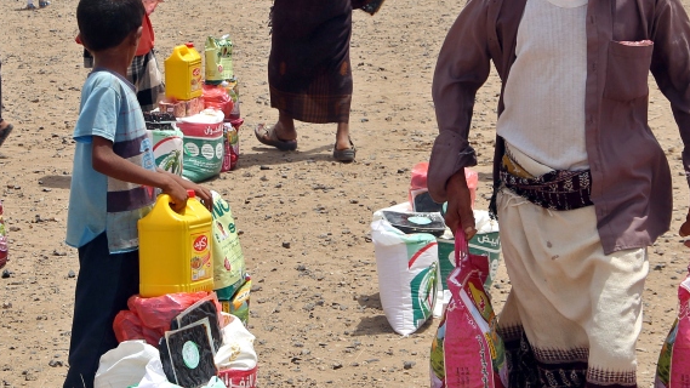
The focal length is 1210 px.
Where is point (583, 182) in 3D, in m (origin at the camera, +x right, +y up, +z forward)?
(0.59, 0.03, 2.99)

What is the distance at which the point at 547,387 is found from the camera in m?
3.19

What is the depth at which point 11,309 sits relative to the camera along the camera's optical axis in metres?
5.39

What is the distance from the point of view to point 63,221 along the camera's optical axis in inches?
262

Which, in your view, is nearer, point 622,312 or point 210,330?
point 622,312

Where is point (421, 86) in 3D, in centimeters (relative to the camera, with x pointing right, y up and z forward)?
(62, 86, 972)

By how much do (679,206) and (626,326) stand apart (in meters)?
3.86

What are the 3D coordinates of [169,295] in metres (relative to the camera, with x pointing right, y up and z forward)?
(-0.51, -0.29, 3.54)

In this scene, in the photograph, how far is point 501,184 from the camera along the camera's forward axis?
10.6 ft

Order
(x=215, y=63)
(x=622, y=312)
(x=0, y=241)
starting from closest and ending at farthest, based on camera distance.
(x=622, y=312) → (x=0, y=241) → (x=215, y=63)

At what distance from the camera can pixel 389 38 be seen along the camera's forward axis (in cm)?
1185

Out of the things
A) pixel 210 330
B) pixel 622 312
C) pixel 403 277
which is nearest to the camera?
pixel 622 312

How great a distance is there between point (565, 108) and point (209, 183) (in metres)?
4.39

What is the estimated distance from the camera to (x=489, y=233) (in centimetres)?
474

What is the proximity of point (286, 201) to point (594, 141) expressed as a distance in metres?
3.99

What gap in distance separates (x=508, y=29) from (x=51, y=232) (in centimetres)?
401

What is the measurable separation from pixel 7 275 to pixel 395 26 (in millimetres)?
7495

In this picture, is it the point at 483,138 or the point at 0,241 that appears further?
the point at 483,138

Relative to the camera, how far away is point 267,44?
11.9 meters

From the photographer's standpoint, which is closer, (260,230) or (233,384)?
(233,384)

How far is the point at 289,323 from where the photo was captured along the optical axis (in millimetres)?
5151

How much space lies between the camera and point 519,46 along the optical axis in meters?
3.06

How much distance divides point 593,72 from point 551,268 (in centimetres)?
50
